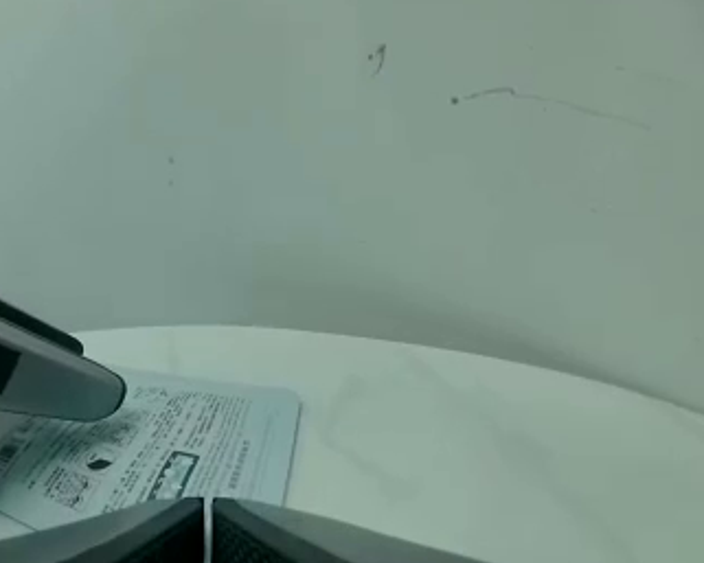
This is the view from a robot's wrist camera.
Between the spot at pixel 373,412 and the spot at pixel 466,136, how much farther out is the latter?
6.7 centimeters.

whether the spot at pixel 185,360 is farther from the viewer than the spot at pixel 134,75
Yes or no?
No.

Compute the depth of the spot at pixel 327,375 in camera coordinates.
21.0 centimeters.

